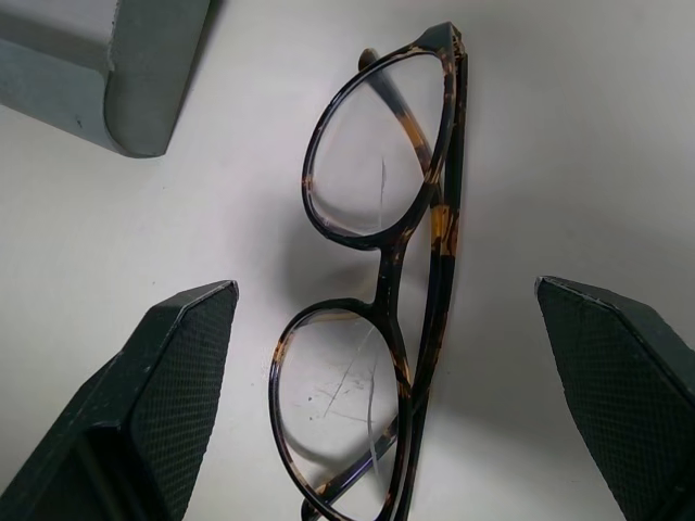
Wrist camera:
Question: For this image, determine the depth of the spot at pixel <41, 80>. In centimeters, please.
Answer: 12.2 centimetres.

Question: 8.5 centimetres — is the spot at pixel <480, 65> closer than that to the camera?
Answer: No.

Question: Give the depth of the spot at pixel <437, 240> relative to the camera. In centimeters, please.
Answer: 12.0 centimetres.

Question: How far from the camera would you say the spot at pixel <242, 256> is? In centimeters, please.
Answer: 13.4 centimetres.

Question: Need depth of the spot at pixel <102, 132> from the camera. In centimeters, please.
Answer: 12.5 centimetres.

Question: Has the spot at pixel <87, 125> got more than 23 centimetres of space between it and the camera?
Answer: No.

Question: Guess how far the spot at pixel <249, 226> is from the lens. In centimeters, please.
Answer: 13.5 centimetres.

